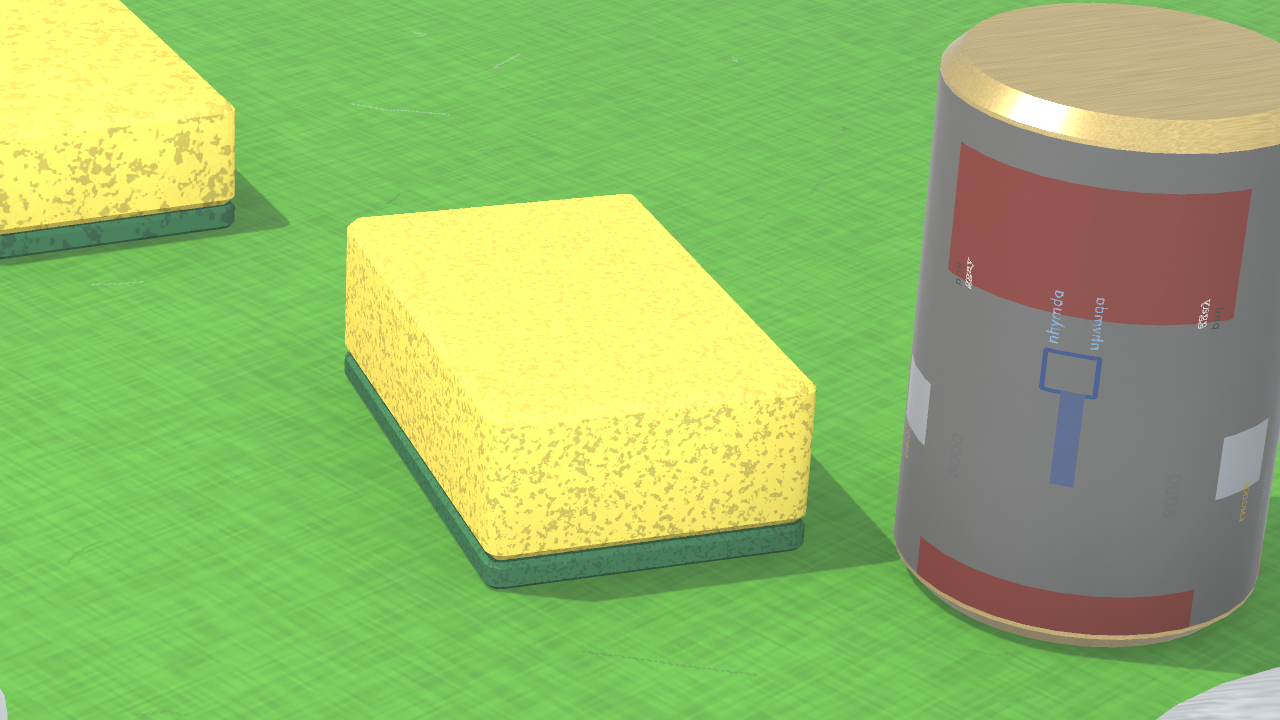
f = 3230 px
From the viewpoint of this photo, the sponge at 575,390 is 637 millimeters away.
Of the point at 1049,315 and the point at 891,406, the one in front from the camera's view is the point at 1049,315.
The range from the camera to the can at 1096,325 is 600 millimeters.
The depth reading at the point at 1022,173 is 595 millimeters.
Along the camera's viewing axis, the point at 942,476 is 631 millimeters out.
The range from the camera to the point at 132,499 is 667 millimeters.
